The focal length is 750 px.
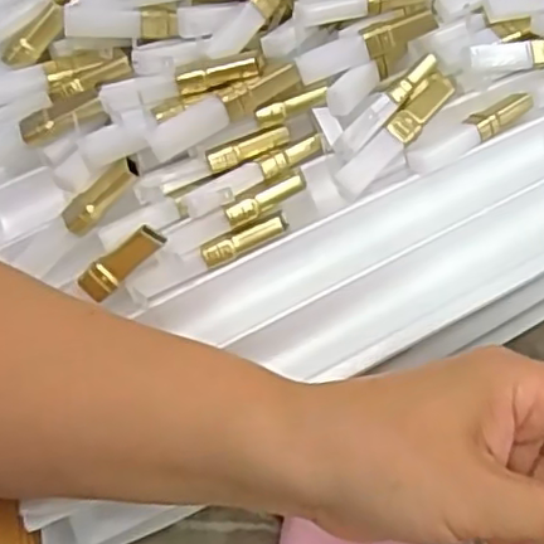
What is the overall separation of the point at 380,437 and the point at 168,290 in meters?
0.130

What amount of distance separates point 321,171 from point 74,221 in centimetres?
11.4

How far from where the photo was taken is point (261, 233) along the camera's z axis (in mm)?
347

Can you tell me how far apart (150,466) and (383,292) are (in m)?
0.119

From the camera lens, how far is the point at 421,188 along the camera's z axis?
351 millimetres

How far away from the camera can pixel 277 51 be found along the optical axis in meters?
0.355

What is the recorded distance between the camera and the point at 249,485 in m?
0.275

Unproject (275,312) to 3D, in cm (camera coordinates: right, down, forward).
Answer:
(0.2, 1.6, 34.1)

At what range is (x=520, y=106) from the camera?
0.363 m

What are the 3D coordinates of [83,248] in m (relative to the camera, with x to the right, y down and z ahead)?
(-0.085, -0.013, 0.361)

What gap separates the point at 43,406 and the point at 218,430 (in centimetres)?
6.2

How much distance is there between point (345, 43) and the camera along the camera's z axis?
0.359 metres

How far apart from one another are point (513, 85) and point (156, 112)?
0.592 ft

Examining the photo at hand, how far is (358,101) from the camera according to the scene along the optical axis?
360 millimetres

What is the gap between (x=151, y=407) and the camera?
27.7cm

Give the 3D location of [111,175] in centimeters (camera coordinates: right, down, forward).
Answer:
(-7.3, -4.6, 35.3)

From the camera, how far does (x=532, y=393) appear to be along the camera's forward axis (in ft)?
0.880
